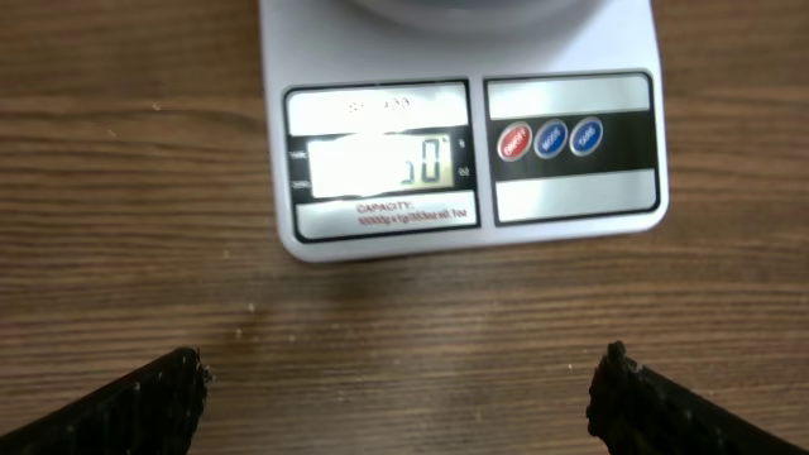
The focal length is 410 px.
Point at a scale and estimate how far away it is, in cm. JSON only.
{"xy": [464, 111], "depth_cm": 15.2}
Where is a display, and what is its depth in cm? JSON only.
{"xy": [363, 164], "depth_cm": 14.8}
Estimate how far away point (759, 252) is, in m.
0.18
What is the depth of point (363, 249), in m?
0.15
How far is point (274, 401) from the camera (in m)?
0.15
